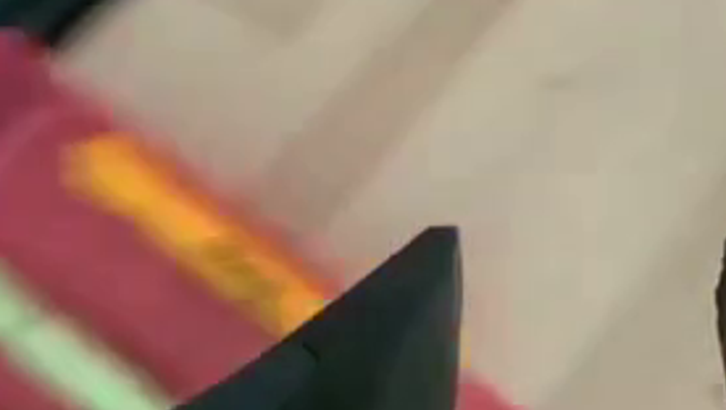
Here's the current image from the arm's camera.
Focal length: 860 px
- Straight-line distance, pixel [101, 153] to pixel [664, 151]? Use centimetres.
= 18.1
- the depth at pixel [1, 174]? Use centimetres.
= 27.7
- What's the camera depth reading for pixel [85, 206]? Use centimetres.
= 27.7
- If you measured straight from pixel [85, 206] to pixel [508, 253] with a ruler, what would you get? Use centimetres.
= 13.2
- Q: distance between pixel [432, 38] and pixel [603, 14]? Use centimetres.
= 6.1
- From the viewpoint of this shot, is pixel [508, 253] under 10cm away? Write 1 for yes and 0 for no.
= 0
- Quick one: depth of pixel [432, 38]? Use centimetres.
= 28.4
